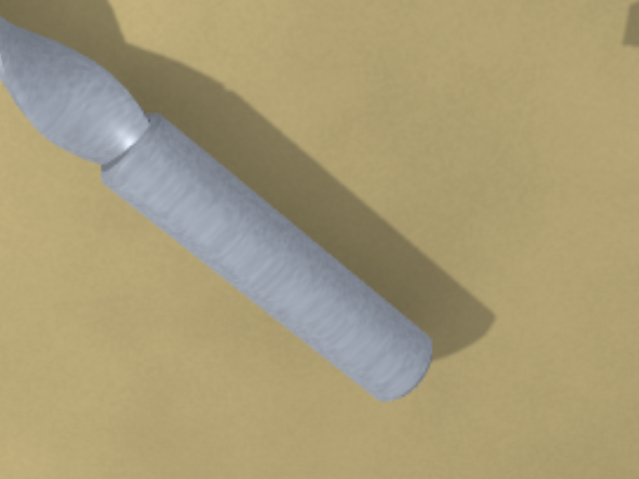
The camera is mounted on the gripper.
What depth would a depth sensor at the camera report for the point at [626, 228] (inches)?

8.0 in

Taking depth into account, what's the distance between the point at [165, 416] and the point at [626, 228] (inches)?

2.9 in

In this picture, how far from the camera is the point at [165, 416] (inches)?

8.3 in

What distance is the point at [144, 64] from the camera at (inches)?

7.3 in

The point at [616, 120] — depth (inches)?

7.7 in

